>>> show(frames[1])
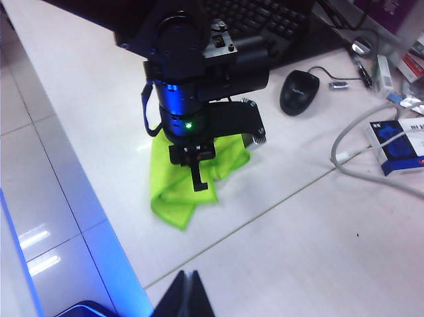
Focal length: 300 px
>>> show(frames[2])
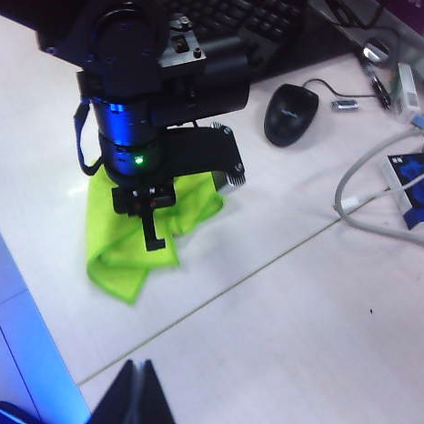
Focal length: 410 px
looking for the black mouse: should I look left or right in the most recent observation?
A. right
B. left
A
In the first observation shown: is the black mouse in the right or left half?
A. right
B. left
A
